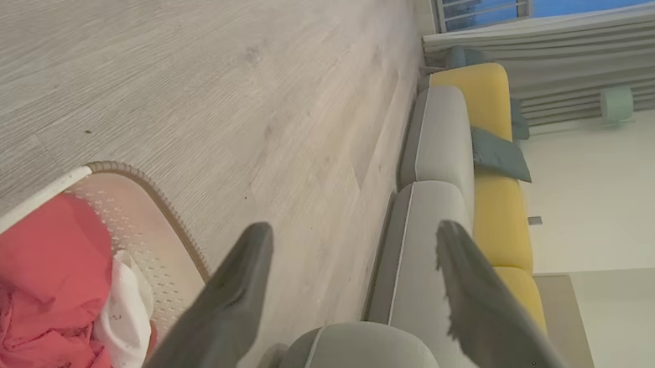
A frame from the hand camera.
Range to pixel x=30, y=144?
Approximately 49.3 cm.
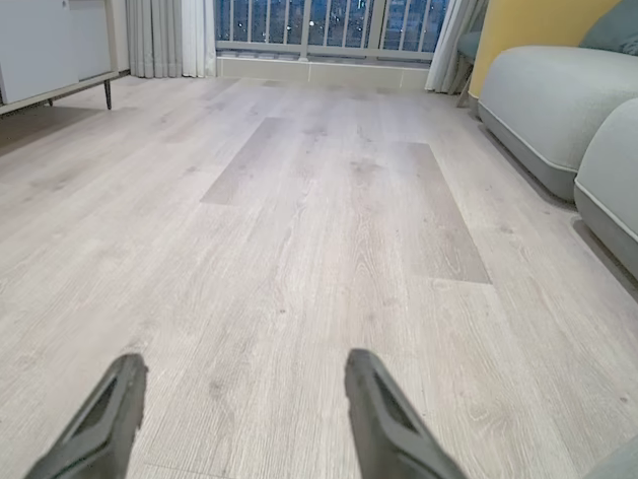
Range to pixel x=610, y=463?
Approximately 34.9 cm.
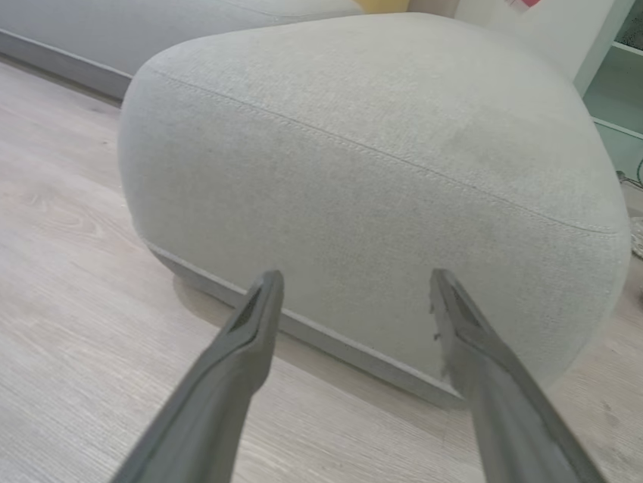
Range to the grey sofa seen at x=111, y=20?
Approximately 92.1 cm.
